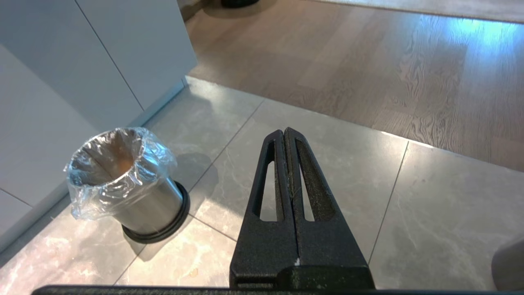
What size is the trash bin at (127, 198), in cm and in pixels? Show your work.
Real size ~ 34.5 cm
Edges: (103, 133), (144, 243)
Size in the image = sqrt((144 - 103)**2 + (243 - 133)**2) = 117 px
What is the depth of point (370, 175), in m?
0.848
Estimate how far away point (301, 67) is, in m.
1.255
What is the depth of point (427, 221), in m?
0.734
